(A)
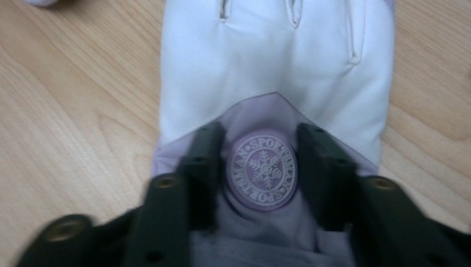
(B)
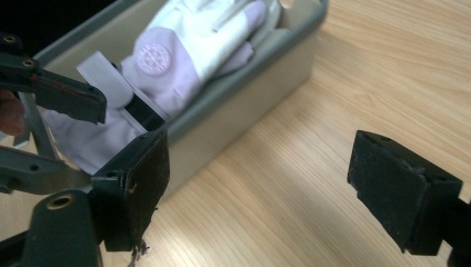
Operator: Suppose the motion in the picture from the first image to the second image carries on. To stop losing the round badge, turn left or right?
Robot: left
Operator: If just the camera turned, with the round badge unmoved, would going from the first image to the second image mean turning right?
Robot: yes
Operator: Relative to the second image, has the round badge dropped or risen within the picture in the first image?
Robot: dropped
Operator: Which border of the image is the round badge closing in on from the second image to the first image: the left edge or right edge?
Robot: right edge
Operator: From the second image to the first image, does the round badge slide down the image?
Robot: yes
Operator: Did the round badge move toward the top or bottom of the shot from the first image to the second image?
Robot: top
